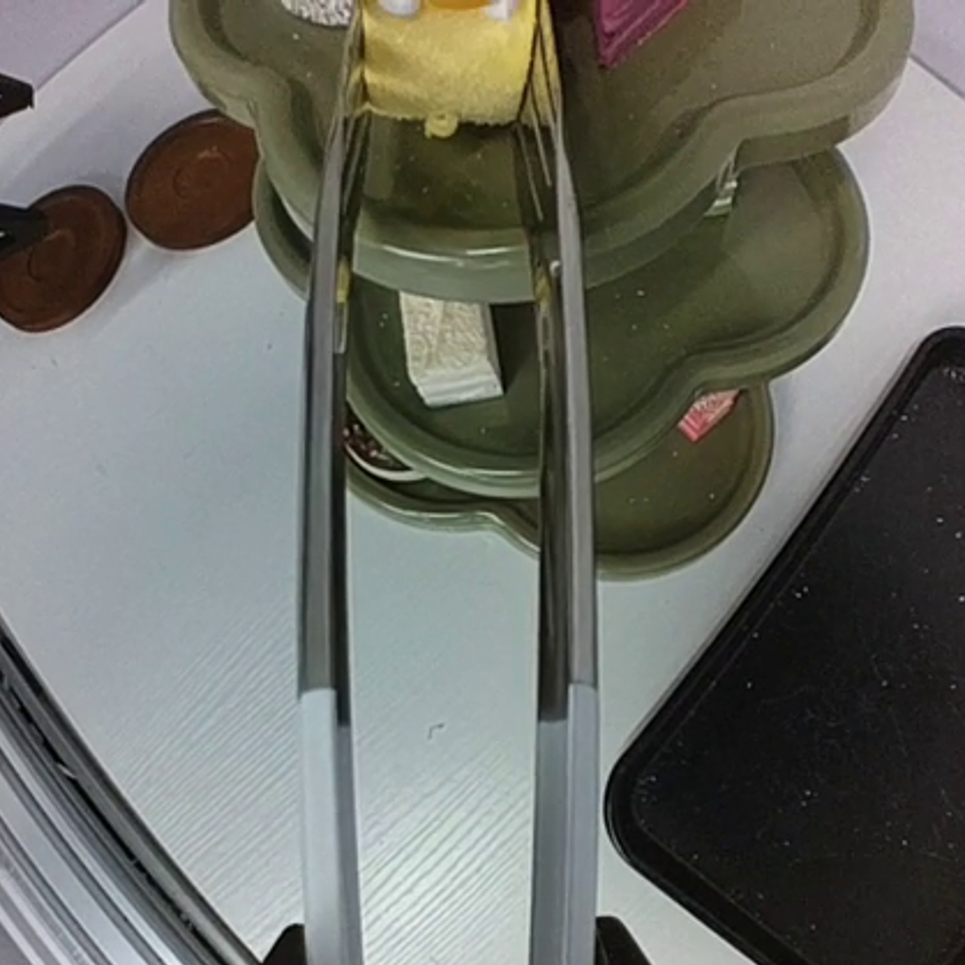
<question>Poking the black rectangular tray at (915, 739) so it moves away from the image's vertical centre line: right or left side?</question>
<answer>left</answer>
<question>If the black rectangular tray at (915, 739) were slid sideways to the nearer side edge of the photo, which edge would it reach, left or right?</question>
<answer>right</answer>
